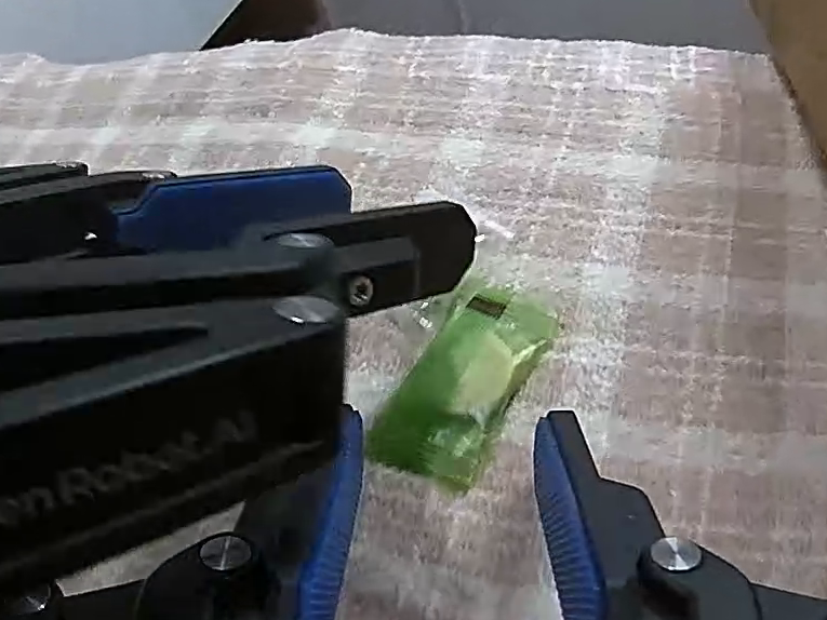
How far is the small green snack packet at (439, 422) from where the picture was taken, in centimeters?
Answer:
Looks like 13.2cm.
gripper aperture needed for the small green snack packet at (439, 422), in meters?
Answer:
The small green snack packet at (439, 422): about 0.021m.
